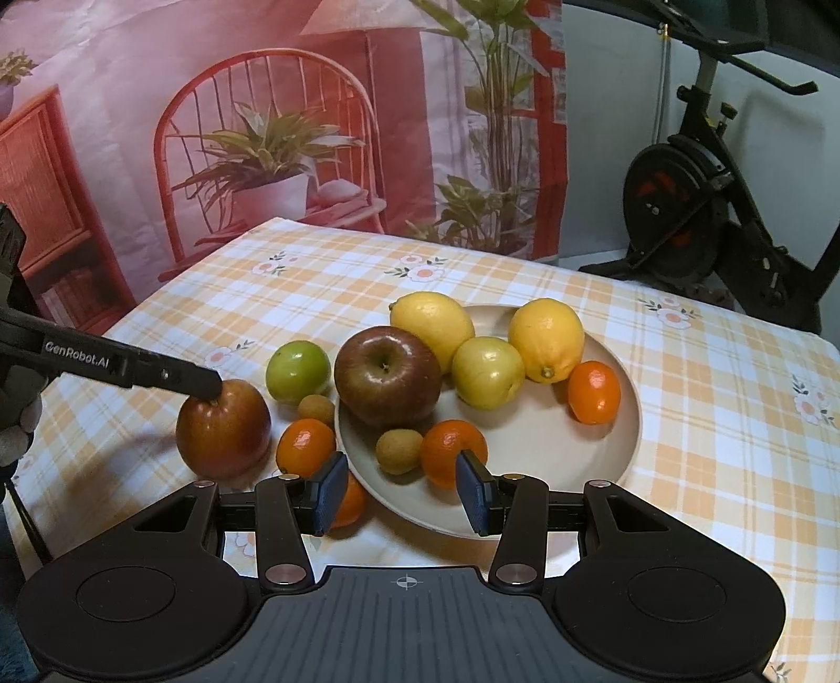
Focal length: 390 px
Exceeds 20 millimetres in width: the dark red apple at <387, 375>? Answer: Yep.
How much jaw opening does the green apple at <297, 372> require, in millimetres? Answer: To grasp the green apple at <297, 372>, the gripper must open about 49 millimetres.
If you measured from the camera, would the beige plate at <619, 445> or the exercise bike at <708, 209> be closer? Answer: The nearer to the camera, of the beige plate at <619, 445> and the exercise bike at <708, 209>, is the beige plate.
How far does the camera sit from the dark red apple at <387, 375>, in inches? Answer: From the viewpoint of this photo, the dark red apple at <387, 375> is 8.6 inches away.
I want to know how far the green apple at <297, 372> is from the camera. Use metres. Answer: The green apple at <297, 372> has a depth from the camera of 0.261 metres.
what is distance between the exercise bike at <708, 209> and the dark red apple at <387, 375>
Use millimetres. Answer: The dark red apple at <387, 375> lies at a distance from the exercise bike at <708, 209> of about 1144 millimetres.
